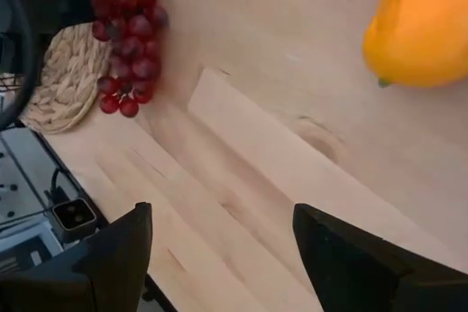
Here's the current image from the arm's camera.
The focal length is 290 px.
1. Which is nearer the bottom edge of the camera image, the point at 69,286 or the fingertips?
The point at 69,286.
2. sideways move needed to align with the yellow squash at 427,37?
0.083 m to the right.
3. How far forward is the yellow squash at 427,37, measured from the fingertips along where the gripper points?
0.033 m.
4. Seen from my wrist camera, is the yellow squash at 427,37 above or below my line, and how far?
0.063 m up.
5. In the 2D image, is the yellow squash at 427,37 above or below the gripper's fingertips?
Above.
